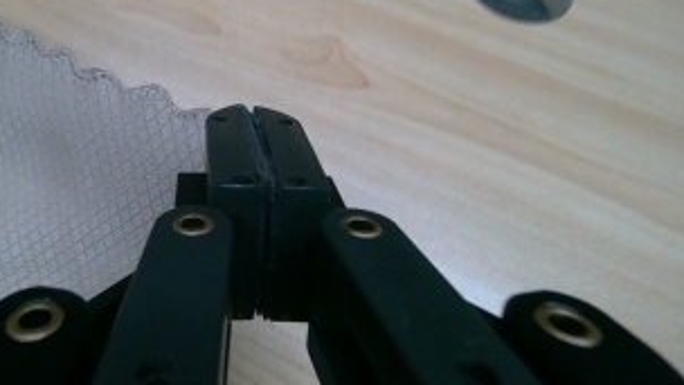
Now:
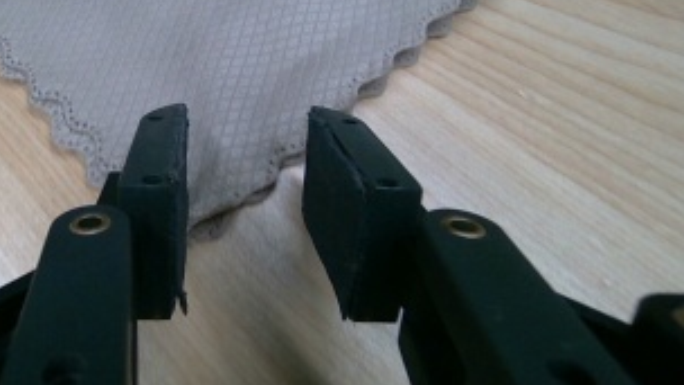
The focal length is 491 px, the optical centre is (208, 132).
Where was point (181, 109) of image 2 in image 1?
on the gripper
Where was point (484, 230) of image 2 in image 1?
on the gripper
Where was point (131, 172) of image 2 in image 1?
on the gripper
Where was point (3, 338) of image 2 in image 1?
on the gripper
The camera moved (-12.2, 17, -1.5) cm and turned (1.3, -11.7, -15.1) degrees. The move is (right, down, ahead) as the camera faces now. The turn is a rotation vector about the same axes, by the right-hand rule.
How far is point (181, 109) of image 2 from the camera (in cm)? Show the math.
Same point in image 1: it moves with the camera, so can't triangulate
Depth by eye ≈ 9.4 cm
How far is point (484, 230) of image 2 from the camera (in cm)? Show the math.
Same point in image 1: it moves with the camera, so can't triangulate
Depth by eye ≈ 6.6 cm
